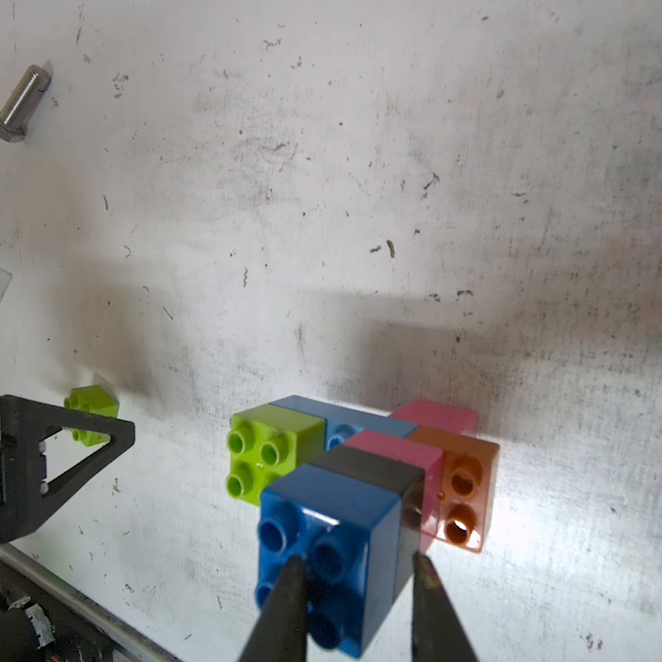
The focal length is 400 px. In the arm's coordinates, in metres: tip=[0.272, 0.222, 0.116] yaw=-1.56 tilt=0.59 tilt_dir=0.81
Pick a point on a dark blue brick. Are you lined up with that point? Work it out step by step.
Dark blue brick: at (336, 513)
Where the gripper would land: (363, 583)
Gap right in the image ≈ -0.006 m
Gap up in the image ≈ 0.015 m
Image right, in the arm's axes = (cos(yaw), sin(yaw)) = (cos(-1.56), sin(-1.56)) = (0.011, -1.000)
Image up, in the arm's axes = (-sin(yaw), cos(yaw)) = (1.000, 0.011)
Move = gap right · image right + gap up · image up = -0.006 · (0.011, -1.000) + 0.015 · (1.000, 0.011) = (0.015, 0.006) m
Goal = tip + move = (0.272, 0.222) + (0.015, 0.006) = (0.287, 0.228) m
Length of the move = √(0.015² + 0.006²) = 0.016 m
Lined up (within 0.02 m)? 0.016 < 0.02, so yes
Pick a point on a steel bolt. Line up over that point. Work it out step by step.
Steel bolt: at (19, 103)
Where the gripper would land: (363, 583)
Gap right in the image ≈ -0.359 m
Gap up in the image ≈ 0.222 m
Image right, in the arm's axes = (cos(yaw), sin(yaw)) = (cos(-1.56), sin(-1.56)) = (0.011, -1.000)
Image up, in the arm's axes = (-sin(yaw), cos(yaw)) = (1.000, 0.011)
Move = gap right · image right + gap up · image up = -0.359 · (0.011, -1.000) + 0.222 · (1.000, 0.011) = (0.218, 0.361) m
Goal = tip + move = (0.272, 0.222) + (0.218, 0.361) = (0.490, 0.583) m
Length of the move = √(0.218² + 0.361²) = 0.422 m
Already lined up (within 0.02 m)? 0.422 ≥ 0.02, so no
